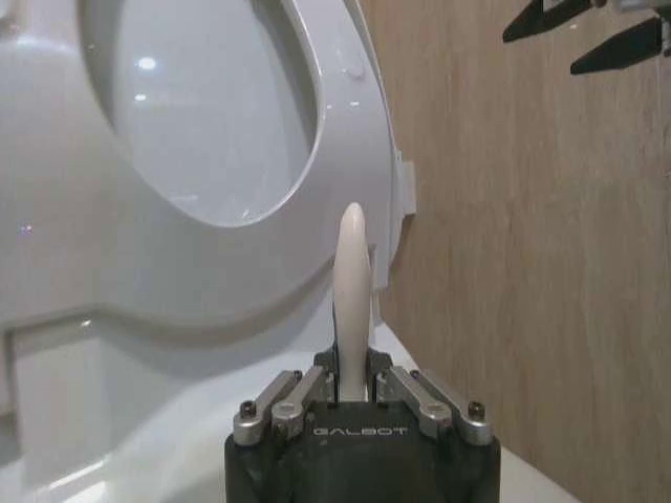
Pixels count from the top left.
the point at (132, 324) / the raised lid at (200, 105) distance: 186 millimetres.
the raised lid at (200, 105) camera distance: 356 millimetres.
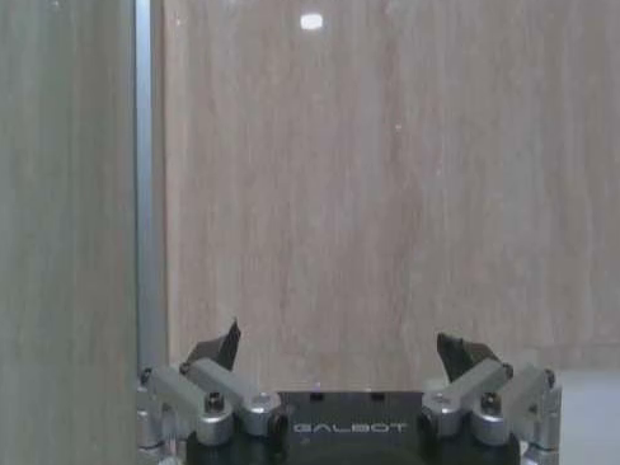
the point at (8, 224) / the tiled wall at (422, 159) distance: 573 millimetres.
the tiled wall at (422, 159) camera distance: 556 millimetres.
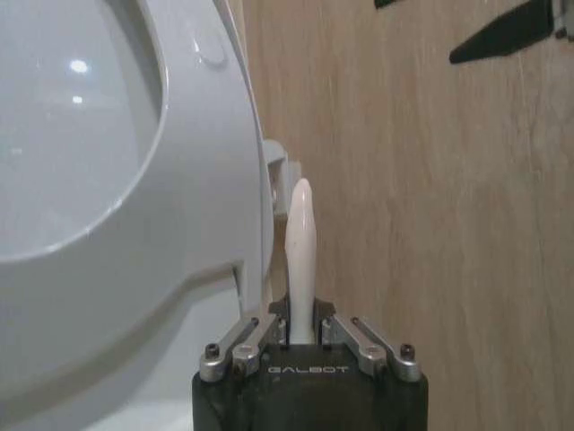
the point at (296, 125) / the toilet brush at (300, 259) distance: 506 millimetres.
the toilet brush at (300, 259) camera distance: 177 millimetres.
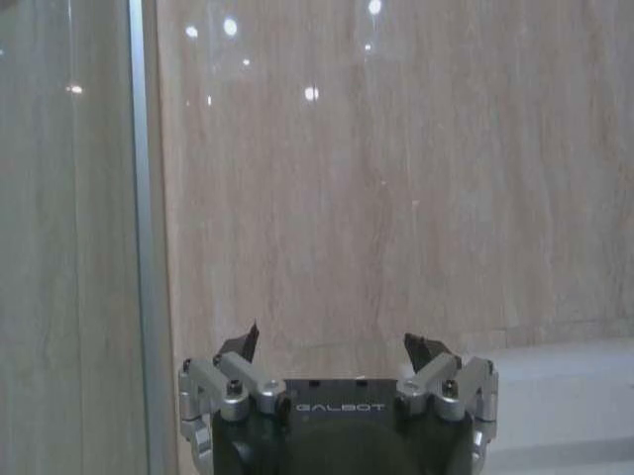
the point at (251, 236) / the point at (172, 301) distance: 143 millimetres.
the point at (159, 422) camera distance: 464 millimetres.
